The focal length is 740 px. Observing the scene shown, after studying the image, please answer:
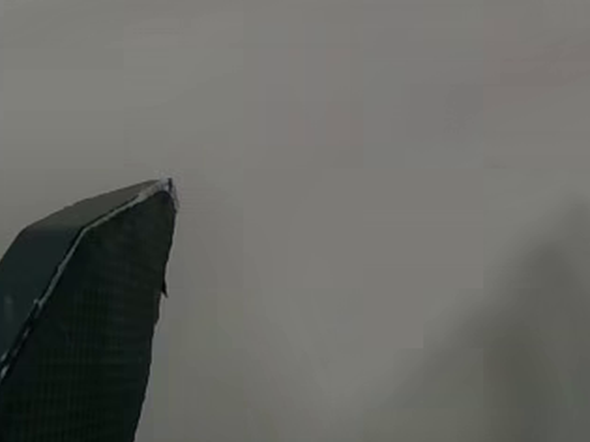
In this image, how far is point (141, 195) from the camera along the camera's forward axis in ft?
0.303

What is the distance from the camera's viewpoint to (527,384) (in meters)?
0.111

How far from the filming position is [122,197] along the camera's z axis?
9.2 centimetres

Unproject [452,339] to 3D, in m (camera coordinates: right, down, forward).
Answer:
(0.024, 0.018, 0.115)

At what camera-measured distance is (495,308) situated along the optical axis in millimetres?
117

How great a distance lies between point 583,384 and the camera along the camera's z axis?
0.109 metres

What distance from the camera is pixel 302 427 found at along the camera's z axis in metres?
0.110

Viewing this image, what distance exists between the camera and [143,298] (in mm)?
93

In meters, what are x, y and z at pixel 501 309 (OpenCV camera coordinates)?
(0.033, 0.014, 0.116)

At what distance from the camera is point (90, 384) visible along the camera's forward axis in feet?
0.252

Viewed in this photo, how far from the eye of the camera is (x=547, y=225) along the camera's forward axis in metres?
0.120

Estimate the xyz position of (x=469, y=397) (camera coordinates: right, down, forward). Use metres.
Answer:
(0.026, 0.026, 0.112)
